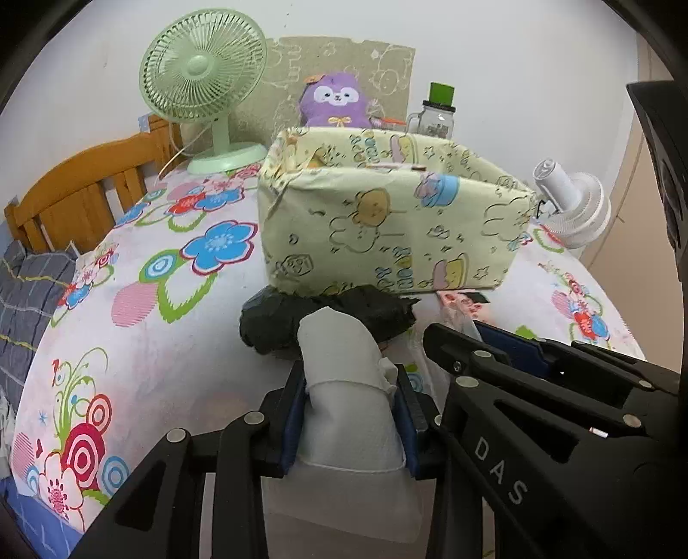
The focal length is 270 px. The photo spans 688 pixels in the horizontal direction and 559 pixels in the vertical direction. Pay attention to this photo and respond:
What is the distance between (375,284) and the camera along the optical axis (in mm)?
188

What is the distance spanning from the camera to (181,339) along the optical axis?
163 millimetres

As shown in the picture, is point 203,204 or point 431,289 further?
point 203,204

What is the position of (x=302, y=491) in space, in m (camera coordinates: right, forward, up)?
(-0.015, 0.073, -0.066)

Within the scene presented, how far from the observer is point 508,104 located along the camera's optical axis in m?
0.494

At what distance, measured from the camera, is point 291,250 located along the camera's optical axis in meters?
0.153

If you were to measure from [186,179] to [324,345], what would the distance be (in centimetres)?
47.4

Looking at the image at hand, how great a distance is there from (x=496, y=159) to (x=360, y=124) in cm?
47.4

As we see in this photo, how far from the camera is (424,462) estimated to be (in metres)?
0.061

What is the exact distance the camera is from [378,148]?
9.73 inches

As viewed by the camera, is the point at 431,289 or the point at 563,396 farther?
the point at 431,289

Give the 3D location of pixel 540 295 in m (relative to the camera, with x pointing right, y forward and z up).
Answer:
(0.201, 0.221, 0.005)

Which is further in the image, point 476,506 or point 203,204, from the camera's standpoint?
point 203,204

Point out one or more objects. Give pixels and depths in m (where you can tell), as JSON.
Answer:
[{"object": "green desk fan", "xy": [202, 82]}, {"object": "white soft pack", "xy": [344, 430], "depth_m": 0.077}]

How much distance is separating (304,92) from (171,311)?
1.737ft

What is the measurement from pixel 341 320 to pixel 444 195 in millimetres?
99

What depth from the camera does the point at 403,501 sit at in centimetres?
7.0

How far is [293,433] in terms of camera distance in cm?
7.5
